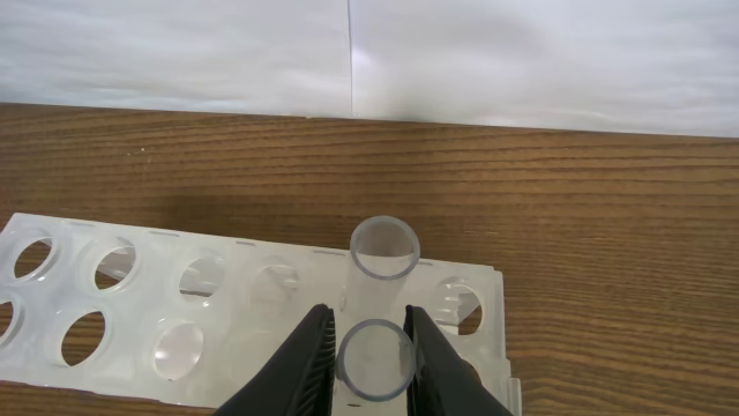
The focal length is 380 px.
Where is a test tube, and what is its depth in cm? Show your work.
Pixel: (375, 361)
Opposite edges: (338, 360), (415, 360)
Size in the image = 415 − 338 = 77 px
Real size ≈ 1.6 cm
Depth = focal length × real size / size in the image = 380 × 1.6 / 77 = 7.9 cm
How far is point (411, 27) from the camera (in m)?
0.22
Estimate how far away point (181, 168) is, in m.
0.26
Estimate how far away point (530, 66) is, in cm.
23.7
